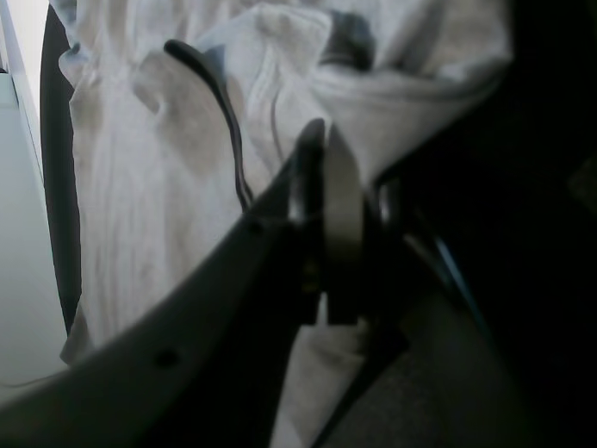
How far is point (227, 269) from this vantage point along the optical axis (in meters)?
0.076

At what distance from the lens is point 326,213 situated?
9.2 centimetres

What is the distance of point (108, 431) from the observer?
53 mm

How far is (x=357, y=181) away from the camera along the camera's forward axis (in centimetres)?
9.3

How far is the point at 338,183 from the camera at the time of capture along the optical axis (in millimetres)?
93

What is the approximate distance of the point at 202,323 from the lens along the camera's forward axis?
66 millimetres

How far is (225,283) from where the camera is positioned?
7.3cm

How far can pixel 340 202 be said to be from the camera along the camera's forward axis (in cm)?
9.2
